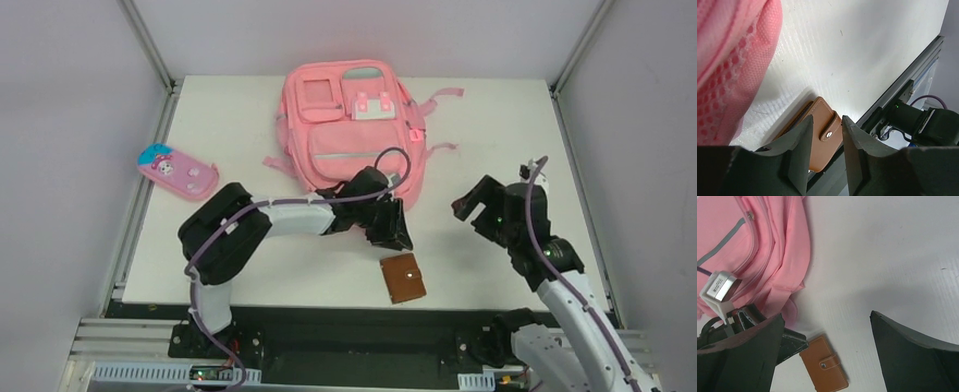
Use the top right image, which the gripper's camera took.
- I need to know which of the metal rail @ <918, 66> and the surface at <863, 9> is farther from the camera. Answer in a sentence.
- Comparing the surface at <863, 9> and the metal rail @ <918, 66>, the more distant object is the metal rail @ <918, 66>.
- I need to know which of the wallet @ <827, 151> and the surface at <795, 116> is farther from the camera. Answer in a sentence.
- Comparing the surface at <795, 116> and the wallet @ <827, 151>, the more distant object is the wallet @ <827, 151>.
- I need to know which of the surface at <723, 8> and the surface at <900, 60> is farther from the camera. Answer in a sentence.
- Comparing the surface at <900, 60> and the surface at <723, 8>, the more distant object is the surface at <900, 60>.
- I need to know which of the surface at <797, 98> and the surface at <793, 133> is farther from the camera. Answer in a sentence.
- Comparing the surface at <793, 133> and the surface at <797, 98>, the more distant object is the surface at <797, 98>.
- Can you measure the wallet @ <827, 151> to the metal rail @ <918, 66>, in centimeters? Answer in a sentence.
- In the real scene, the wallet @ <827, 151> and the metal rail @ <918, 66> are separated by 35.6 centimeters, point to point.
- How far does the camera sit from the surface at <863, 19>, in centimeters? Answer in a sentence.
- The camera sees the surface at <863, 19> at a depth of 18.7 centimeters.
- How far apart are the surface at <797, 98> and the surface at <863, 9> in real space, point to point, in centimeters? Answer in a sentence.
- The distance from the surface at <797, 98> to the surface at <863, 9> is 12.5 centimeters.
